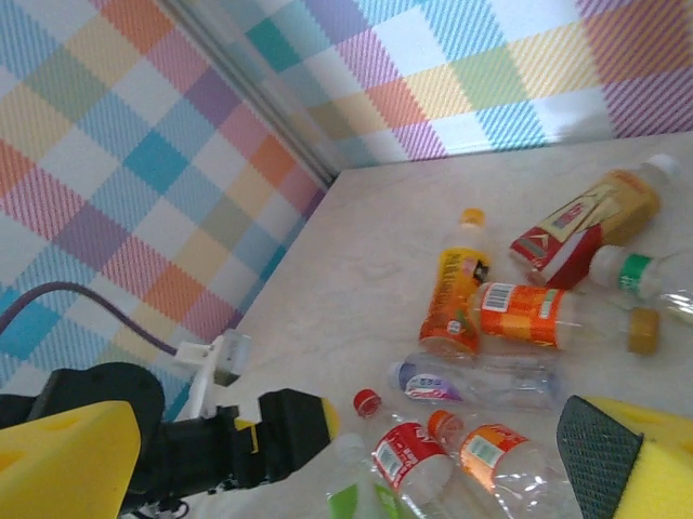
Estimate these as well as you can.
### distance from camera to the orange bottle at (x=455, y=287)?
48.3 cm, roughly.

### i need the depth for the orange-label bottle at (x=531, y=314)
It's 40.6 cm away.

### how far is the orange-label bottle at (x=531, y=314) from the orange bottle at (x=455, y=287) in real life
Close to 9.6 cm.

